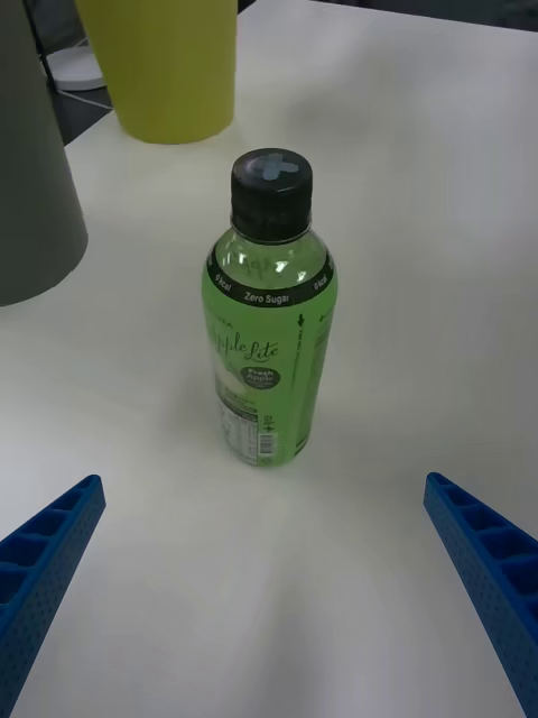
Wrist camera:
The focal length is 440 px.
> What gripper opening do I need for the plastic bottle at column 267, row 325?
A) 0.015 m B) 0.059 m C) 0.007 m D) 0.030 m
B
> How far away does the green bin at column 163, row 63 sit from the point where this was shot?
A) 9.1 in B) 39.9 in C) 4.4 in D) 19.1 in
D
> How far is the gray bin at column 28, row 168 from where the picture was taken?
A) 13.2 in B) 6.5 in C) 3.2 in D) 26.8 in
A
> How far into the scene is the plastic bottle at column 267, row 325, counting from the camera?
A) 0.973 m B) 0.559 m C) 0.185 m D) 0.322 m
C
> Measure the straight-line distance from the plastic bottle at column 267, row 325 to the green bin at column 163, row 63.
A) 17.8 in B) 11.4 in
A
